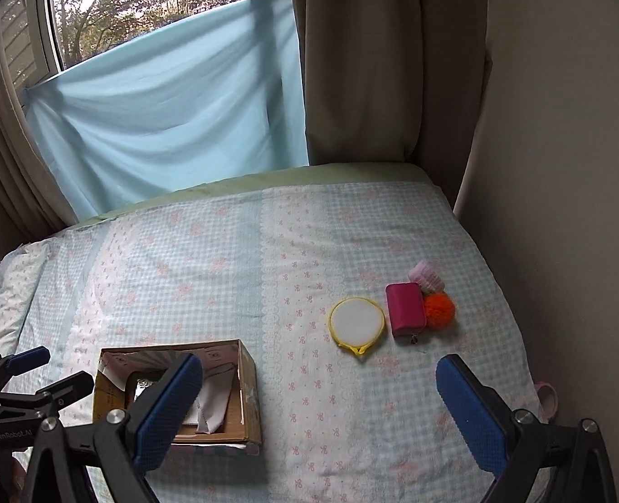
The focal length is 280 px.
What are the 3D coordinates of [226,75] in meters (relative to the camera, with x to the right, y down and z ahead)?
(-0.302, -0.646, 0.836)

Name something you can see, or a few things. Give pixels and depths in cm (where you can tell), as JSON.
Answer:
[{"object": "pouch", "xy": [404, 308], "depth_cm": 49.6}, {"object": "pompom", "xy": [439, 310], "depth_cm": 47.2}, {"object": "wall", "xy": [589, 193]}, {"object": "bed", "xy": [225, 267], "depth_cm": 65.9}, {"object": "curtain", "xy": [385, 58], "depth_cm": 62.3}, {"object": "small roll", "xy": [425, 275], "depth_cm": 53.1}]

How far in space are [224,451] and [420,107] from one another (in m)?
1.021

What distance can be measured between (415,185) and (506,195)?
0.291m

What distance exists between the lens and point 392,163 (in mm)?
914

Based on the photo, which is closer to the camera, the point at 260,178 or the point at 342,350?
the point at 342,350

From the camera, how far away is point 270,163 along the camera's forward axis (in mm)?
1145

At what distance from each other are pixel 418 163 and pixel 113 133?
4.040ft

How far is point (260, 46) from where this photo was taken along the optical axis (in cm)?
77.0

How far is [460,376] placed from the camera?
8.5 cm

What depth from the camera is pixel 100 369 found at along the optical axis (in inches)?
15.53

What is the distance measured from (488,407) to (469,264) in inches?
24.37

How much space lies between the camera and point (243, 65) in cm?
81.7

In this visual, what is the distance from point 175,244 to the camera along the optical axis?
2.403 ft

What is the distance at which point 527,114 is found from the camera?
49.2 centimetres

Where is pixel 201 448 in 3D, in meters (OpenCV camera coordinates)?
(-0.196, 0.340, 0.372)

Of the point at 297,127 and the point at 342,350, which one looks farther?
the point at 297,127

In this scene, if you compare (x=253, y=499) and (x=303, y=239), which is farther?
(x=303, y=239)
